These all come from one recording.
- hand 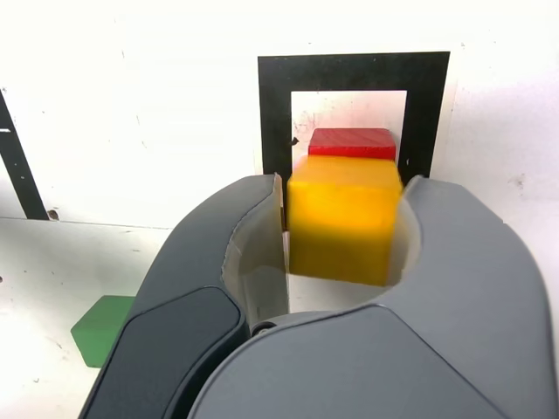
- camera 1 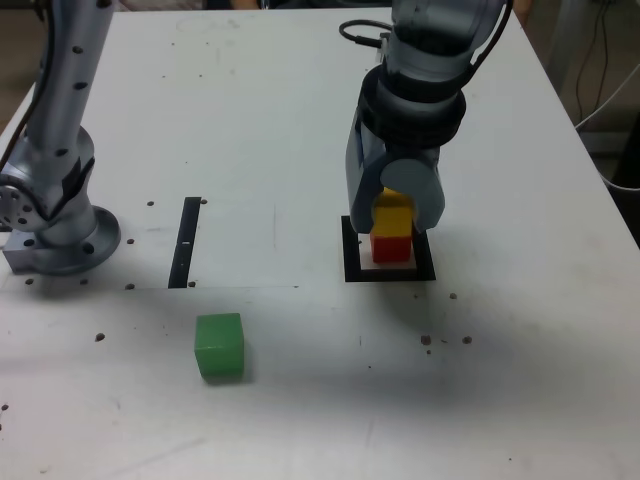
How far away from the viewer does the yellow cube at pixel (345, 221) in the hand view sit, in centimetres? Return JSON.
{"result_cm": 11.7}

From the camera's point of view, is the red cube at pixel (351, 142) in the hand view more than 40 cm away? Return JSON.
{"result": false}

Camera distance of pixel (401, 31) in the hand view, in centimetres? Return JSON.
{"result_cm": 16.7}

